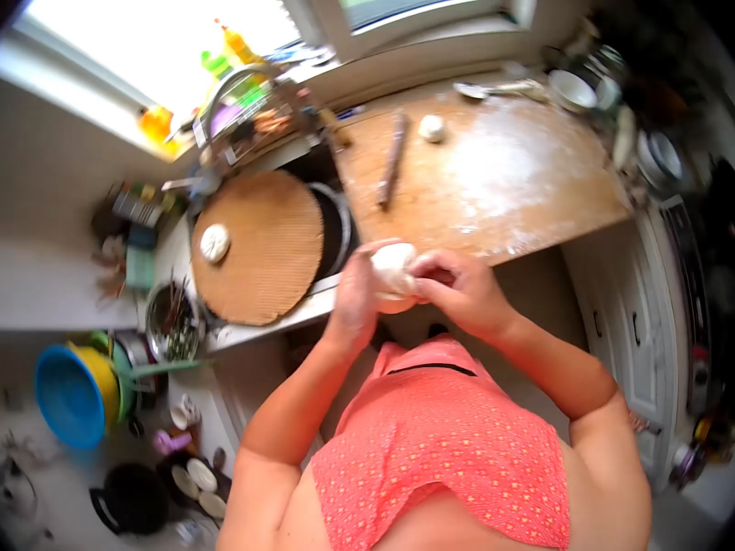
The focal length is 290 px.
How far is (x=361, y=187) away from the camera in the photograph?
0.654 m

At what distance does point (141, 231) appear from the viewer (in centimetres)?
76.2

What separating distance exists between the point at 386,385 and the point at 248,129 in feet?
2.105

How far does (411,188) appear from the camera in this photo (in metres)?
0.631

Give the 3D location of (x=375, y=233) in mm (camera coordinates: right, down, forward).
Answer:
(17, -96, 643)

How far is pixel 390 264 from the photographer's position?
33.0cm

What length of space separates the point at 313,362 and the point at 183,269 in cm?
70.4

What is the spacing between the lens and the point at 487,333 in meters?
0.296

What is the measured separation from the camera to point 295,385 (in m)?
0.321

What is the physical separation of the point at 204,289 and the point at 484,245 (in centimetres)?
76.3

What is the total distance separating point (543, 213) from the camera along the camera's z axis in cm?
57.0

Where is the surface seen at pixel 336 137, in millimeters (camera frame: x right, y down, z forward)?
(-74, -347, 649)

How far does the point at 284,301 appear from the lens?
68.3cm

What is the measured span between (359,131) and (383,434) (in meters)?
0.666

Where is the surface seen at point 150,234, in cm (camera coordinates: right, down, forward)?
(-76.2, -15.3, 78.1)

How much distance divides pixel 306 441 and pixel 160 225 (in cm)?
95.6

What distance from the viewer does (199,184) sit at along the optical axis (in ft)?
2.262
